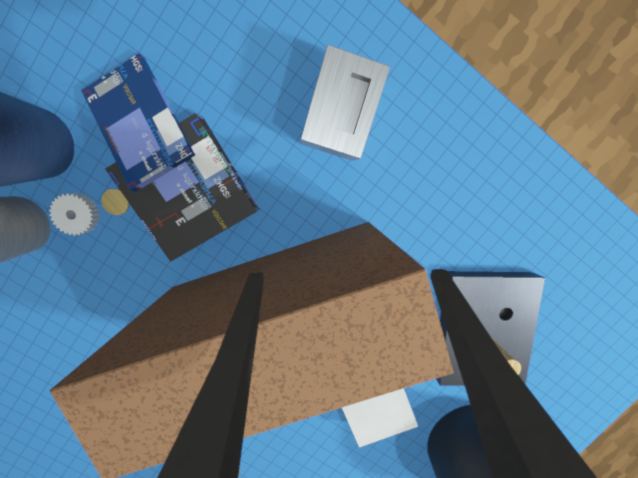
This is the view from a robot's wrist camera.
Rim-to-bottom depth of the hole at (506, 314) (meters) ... 0.009
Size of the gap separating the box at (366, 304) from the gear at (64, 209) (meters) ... 0.085
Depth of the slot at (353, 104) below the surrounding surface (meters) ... 0.011
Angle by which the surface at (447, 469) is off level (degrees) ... 89
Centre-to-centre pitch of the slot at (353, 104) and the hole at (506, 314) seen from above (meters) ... 0.234
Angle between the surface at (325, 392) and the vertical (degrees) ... 90
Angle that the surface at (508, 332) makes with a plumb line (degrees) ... 90
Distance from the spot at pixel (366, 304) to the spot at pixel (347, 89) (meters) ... 0.163
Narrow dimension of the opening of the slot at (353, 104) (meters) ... 0.015
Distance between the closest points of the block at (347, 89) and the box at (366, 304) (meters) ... 0.056
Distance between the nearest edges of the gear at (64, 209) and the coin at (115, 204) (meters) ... 0.005
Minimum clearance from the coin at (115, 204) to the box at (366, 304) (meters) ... 0.078
